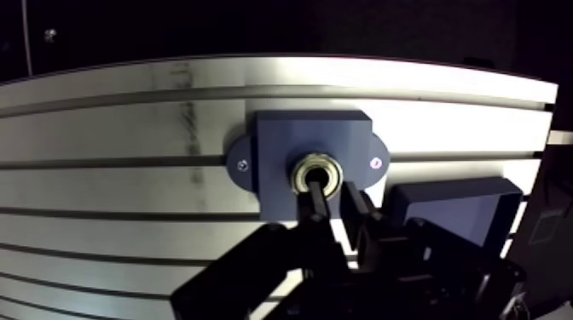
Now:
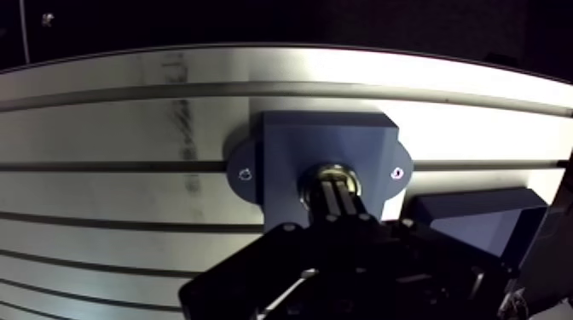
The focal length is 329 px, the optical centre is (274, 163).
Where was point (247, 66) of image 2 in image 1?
[244, 73]
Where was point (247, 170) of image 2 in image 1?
[244, 162]
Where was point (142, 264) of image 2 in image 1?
[149, 253]
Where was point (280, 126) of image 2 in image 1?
[272, 122]
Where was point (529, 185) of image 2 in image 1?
[504, 175]
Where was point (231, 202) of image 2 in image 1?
[231, 191]
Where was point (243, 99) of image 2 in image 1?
[240, 100]
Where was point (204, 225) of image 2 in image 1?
[206, 214]
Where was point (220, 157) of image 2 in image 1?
[221, 152]
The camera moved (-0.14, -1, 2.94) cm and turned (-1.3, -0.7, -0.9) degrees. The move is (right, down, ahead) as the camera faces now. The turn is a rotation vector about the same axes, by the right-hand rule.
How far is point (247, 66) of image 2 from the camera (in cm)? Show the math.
In image 1: (244, 73)
Lens distortion: small
Without the rotation = (244, 73) rotated by (1.3, 0.7, 0.9) degrees = (249, 65)
Shift in x = 249 - 247 = 2 px, too small to triangulate
Depth by eye ≈ 17.7 cm
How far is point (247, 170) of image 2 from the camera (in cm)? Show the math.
In image 1: (244, 162)
Lens distortion: small
Without the rotation = (244, 162) rotated by (1.3, 0.7, 0.9) degrees = (248, 154)
Shift in y = 154 - 170 = -16 px
Pixels from centre = 154 - 163 = -9 px
Depth = (focal length × move down - pixels from centre × move ahead) / shift = (329 × (-1) - (-9) × 2.94) / (-16) = (-329 - (-26.46)) / (-16) = -302.54 / (-16) = 18.9 cm
